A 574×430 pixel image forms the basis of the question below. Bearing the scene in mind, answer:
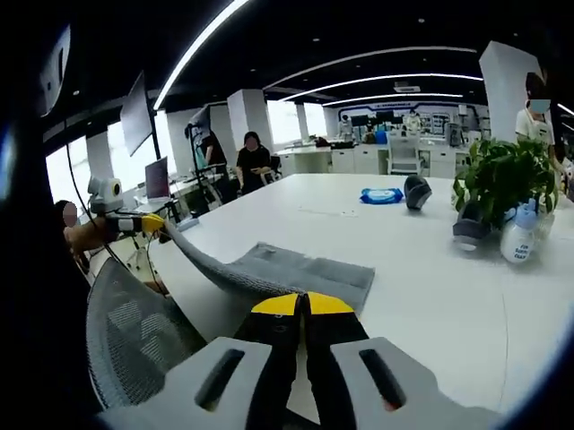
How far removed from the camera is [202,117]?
1771 mm

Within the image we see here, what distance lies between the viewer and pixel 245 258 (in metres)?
0.492

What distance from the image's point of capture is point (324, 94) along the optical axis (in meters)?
5.774

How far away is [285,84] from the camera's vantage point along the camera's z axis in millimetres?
4747

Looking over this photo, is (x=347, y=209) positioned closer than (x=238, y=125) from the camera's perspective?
Yes

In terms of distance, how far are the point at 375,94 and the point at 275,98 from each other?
11.548 ft

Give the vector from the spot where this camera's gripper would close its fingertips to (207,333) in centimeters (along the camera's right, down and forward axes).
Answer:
(-18.2, 18.2, 14.5)

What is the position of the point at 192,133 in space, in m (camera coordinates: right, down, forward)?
(-1.251, -0.893, 1.887)

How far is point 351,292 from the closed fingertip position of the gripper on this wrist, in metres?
0.237

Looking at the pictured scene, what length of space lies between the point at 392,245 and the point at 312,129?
19.974 ft

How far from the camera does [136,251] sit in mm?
2054

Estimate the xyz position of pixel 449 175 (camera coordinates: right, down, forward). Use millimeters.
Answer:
(2112, -468, 1981)

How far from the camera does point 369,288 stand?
0.333 meters

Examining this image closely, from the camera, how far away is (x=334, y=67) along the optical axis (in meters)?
3.741

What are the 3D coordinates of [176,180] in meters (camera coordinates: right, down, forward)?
(-2.230, -0.521, 2.958)

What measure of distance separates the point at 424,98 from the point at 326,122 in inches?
149.17

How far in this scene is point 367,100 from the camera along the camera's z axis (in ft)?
18.883

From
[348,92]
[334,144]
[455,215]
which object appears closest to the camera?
[455,215]

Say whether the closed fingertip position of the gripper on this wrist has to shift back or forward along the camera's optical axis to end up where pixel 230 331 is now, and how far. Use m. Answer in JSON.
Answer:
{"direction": "forward", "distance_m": 0.154}

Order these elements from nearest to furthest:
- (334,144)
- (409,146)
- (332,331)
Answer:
(332,331), (409,146), (334,144)

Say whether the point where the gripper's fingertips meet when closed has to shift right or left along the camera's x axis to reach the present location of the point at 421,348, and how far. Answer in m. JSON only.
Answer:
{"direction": "right", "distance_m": 0.176}

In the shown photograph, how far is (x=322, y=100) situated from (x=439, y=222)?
6.619m

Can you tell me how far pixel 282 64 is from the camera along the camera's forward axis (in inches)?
128.74

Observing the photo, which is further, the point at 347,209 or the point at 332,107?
the point at 332,107

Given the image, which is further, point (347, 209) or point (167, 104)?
point (167, 104)

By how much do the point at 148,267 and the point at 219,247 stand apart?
216.1 centimetres

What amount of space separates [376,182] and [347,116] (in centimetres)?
573.0
